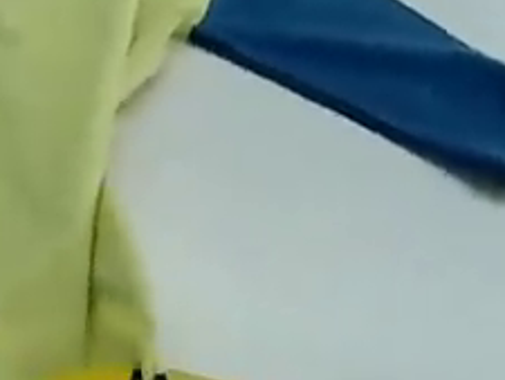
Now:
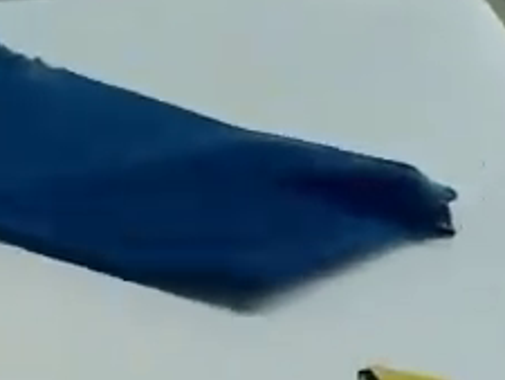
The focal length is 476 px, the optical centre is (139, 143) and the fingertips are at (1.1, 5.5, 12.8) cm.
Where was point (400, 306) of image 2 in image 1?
out of view
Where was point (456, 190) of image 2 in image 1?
out of view
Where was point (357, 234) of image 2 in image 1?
out of view
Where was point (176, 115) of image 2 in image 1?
[414, 17]
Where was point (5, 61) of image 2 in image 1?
out of view
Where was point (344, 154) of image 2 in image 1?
out of view
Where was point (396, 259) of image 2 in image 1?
out of view
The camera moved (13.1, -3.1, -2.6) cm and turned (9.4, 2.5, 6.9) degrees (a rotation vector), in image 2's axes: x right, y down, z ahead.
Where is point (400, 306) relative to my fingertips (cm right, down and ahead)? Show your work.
Same point in image 1: out of view, so can't triangulate
Depth ~ 17.1 cm
Right of the camera ~ 11.0 cm
Down from the camera ~ 6.9 cm
Offset = (right, down, depth) - fingertips = (11.0, 6.9, 17.1) - (1.1, 5.5, 12.8) = (9.9, 1.4, 4.3) cm
Between the fingers? no
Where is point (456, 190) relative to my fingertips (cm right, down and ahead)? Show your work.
Same point in image 1: out of view, so can't triangulate
Depth ~ 20.6 cm
Right of the camera ~ 16.4 cm
Down from the camera ~ 2.4 cm
Offset = (right, down, depth) - fingertips = (16.4, 2.4, 20.6) - (1.1, 5.5, 12.8) = (15.3, -3.1, 7.8) cm
Between the fingers? no
